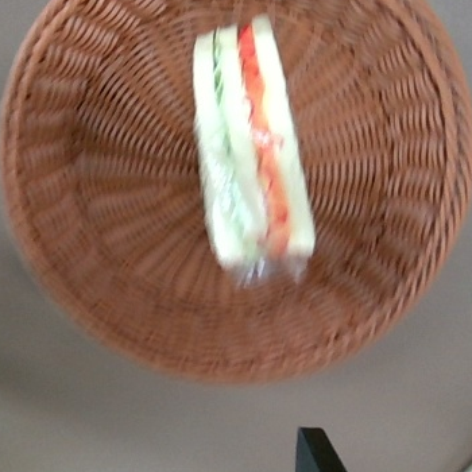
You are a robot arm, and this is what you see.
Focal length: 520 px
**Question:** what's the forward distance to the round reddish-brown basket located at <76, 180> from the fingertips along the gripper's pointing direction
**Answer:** The round reddish-brown basket located at <76, 180> is 9.2 inches ahead.

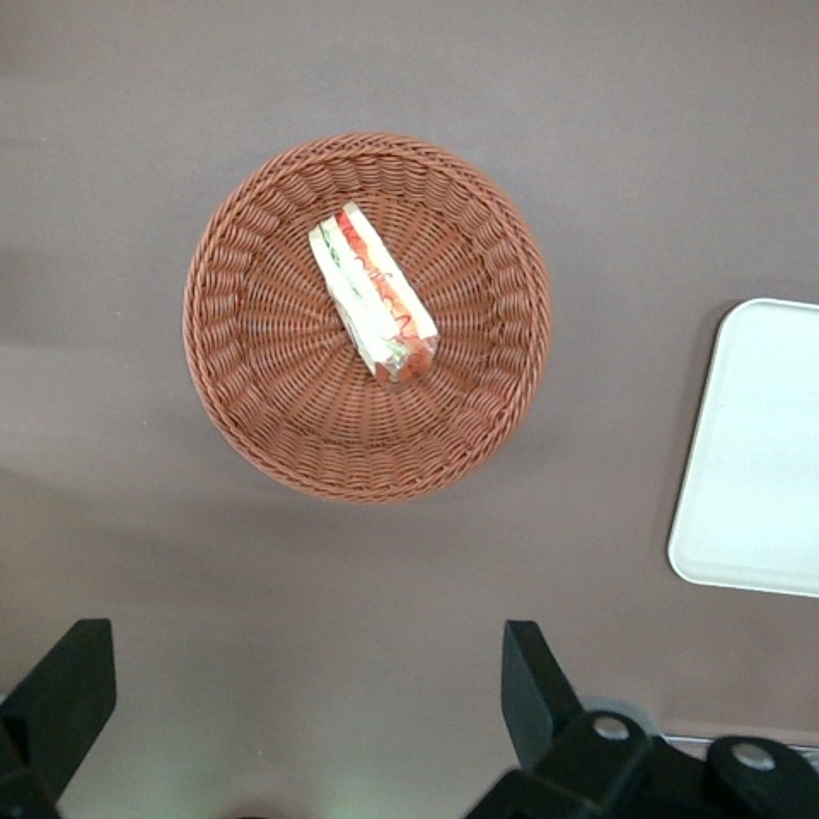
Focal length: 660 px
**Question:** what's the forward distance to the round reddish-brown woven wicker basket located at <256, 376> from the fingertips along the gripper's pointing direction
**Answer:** The round reddish-brown woven wicker basket located at <256, 376> is 16.8 inches ahead.

